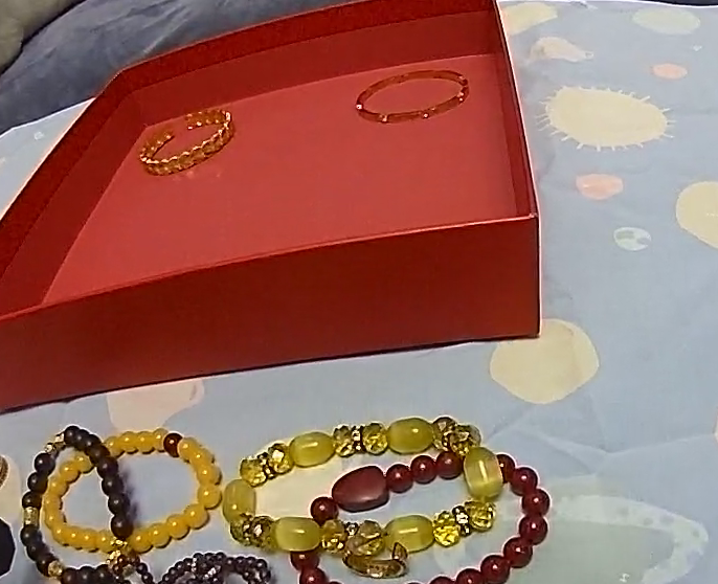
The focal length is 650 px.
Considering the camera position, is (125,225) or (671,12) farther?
(671,12)

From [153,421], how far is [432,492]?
4.34 inches

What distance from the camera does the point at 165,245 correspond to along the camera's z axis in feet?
1.012

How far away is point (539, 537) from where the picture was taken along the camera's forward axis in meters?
0.156

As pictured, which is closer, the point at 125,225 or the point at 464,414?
the point at 464,414

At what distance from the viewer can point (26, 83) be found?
37.56 inches

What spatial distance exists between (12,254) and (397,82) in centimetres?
22.7

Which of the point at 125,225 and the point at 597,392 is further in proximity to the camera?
the point at 125,225

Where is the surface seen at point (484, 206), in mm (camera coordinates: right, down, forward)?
(50, -36, 264)

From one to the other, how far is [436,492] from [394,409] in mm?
33

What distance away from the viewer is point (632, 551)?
0.148 m

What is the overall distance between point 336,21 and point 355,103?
0.061 meters

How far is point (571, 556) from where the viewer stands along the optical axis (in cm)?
15.2

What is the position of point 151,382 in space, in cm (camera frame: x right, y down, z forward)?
(-8.0, 3.1, 24.0)

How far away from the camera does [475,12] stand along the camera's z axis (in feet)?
1.173

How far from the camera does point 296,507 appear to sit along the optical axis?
0.187 meters

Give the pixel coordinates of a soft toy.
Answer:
(5, 16)

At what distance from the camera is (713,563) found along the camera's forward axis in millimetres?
138
